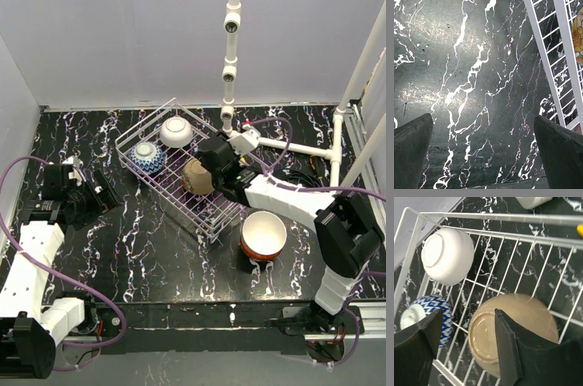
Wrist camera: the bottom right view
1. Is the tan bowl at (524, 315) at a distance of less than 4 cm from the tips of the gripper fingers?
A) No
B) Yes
A
